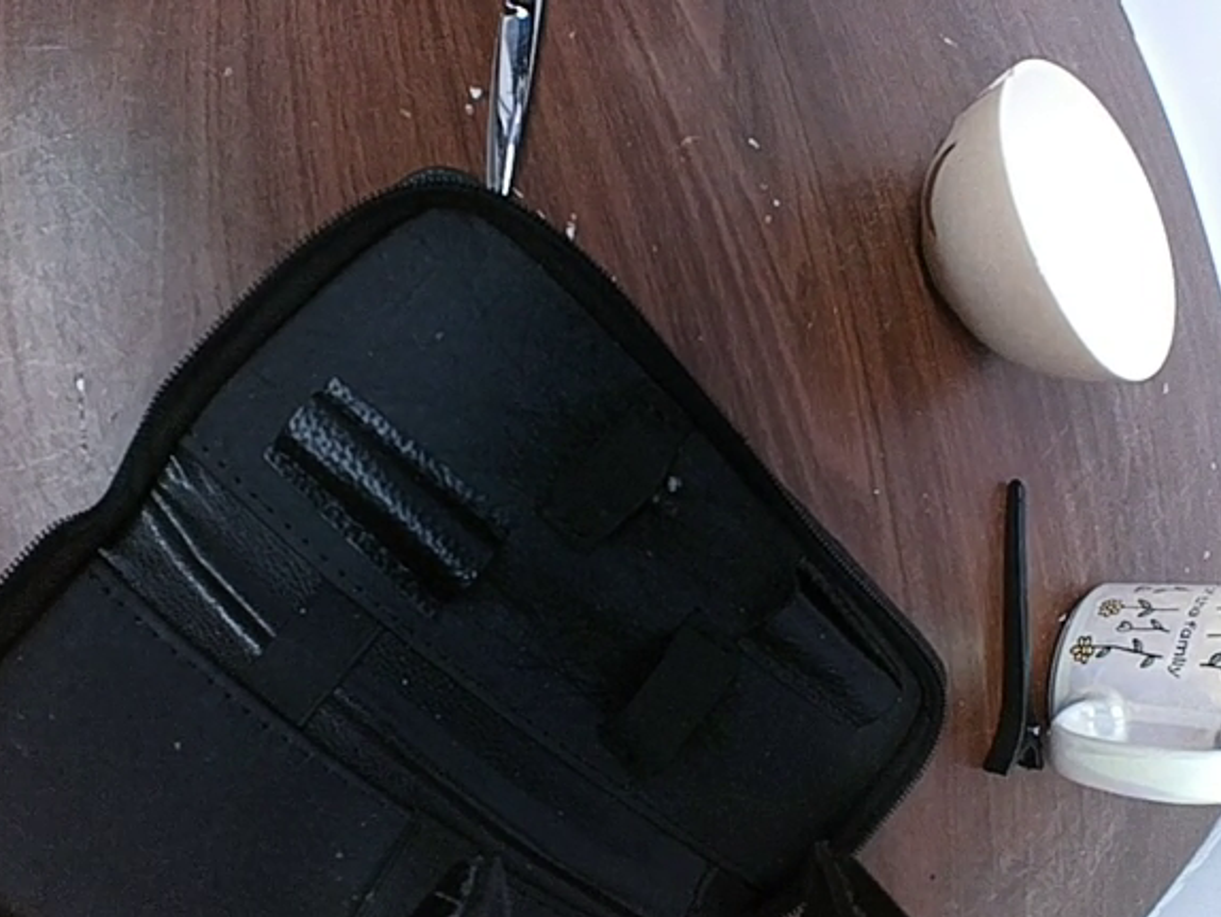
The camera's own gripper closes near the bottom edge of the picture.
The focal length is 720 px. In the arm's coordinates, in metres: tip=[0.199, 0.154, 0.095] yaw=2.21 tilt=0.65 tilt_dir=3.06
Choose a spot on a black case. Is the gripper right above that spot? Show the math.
Black case: at (432, 586)
Going straight down, the gripper lands at: (505, 755)
Gap right in the image ~ -0.016 m
Gap up in the image ~ 0.042 m
Image right, in the arm's axes = (cos(yaw), sin(yaw)) = (cos(2.21), sin(2.21)) = (-0.597, 0.803)
Image up, in the arm's axes = (-sin(yaw), cos(yaw)) = (-0.803, -0.597)
Move = gap right * image right + gap up * image up = -0.016 * (-0.597, 0.803) + 0.042 * (-0.803, -0.597) = (-0.024, -0.038) m
Target = tip + move = (0.199, 0.154) + (-0.024, -0.038) = (0.175, 0.116) m
Length of the move = sqrt((-0.024)**2 + (-0.038)**2) = 0.045 m
Lined up (within 0.02 m)? 0.045 >= 0.02, so no
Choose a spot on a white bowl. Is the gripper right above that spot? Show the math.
White bowl: at (1047, 254)
Going straight down, the gripper lands at: (505, 755)
Gap right in the image ~ 0.139 m
Gap up in the image ~ 0.131 m
Image right, in the arm's axes = (cos(yaw), sin(yaw)) = (cos(2.21), sin(2.21)) = (-0.597, 0.803)
Image up, in the arm's axes = (-sin(yaw), cos(yaw)) = (-0.803, -0.597)
Move = gap right * image right + gap up * image up = 0.139 * (-0.597, 0.803) + 0.131 * (-0.803, -0.597) = (-0.188, 0.033) m
Target = tip + move = (0.199, 0.154) + (-0.188, 0.033) = (0.011, 0.187) m
Length of the move = sqrt((-0.188)**2 + 0.033**2) = 0.191 m
Lined up (within 0.02 m)? 0.191 >= 0.02, so no
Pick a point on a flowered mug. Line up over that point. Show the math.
Flowered mug: at (1179, 681)
Going straight down, the gripper lands at: (505, 755)
Gap right in the image ~ 0.225 m
Gap up in the image ~ -0.006 m (as if seen from straight overhead; perspective puts the point's pixel above the landing spot)
Image right, in the arm's axes = (cos(yaw), sin(yaw)) = (cos(2.21), sin(2.21)) = (-0.597, 0.803)
Image up, in the arm's axes = (-sin(yaw), cos(yaw)) = (-0.803, -0.597)
Move = gap right * image right + gap up * image up = 0.225 * (-0.597, 0.803) + (-0.006) * (-0.803, -0.597) = (-0.130, 0.184) m
Target = tip + move = (0.199, 0.154) + (-0.130, 0.184) = (0.069, 0.338) m
Length of the move = sqrt((-0.130)**2 + 0.184**2) = 0.225 m
Lined up before the move (within 0.02 m)? 0.225 >= 0.02, so no
